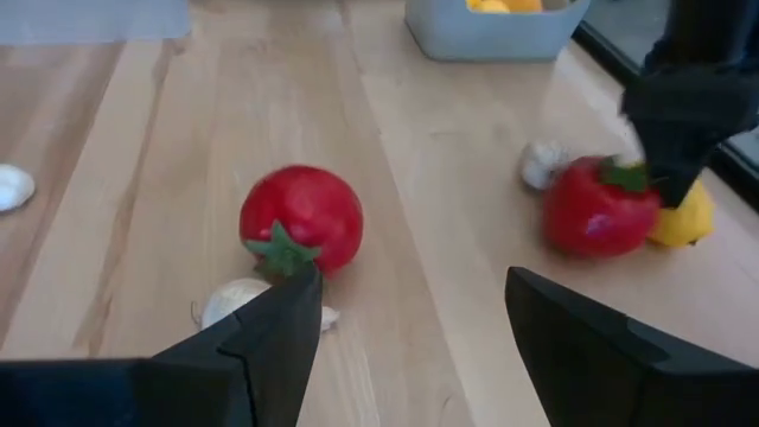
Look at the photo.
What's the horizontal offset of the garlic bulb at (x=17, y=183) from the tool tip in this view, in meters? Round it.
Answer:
0.25 meters to the left.
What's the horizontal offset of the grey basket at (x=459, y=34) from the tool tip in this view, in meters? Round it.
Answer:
0.07 meters to the right.
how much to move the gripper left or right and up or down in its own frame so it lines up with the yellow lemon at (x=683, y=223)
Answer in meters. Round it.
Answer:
0.20 meters to the right, 0.04 meters down.
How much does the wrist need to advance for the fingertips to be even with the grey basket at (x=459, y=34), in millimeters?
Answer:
354 millimeters.
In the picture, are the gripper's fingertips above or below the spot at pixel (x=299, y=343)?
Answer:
Above.
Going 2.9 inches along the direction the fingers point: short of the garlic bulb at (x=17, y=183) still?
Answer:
Yes.
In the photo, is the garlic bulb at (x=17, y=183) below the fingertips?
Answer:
No.
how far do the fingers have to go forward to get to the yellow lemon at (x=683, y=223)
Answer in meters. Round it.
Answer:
0.15 meters.
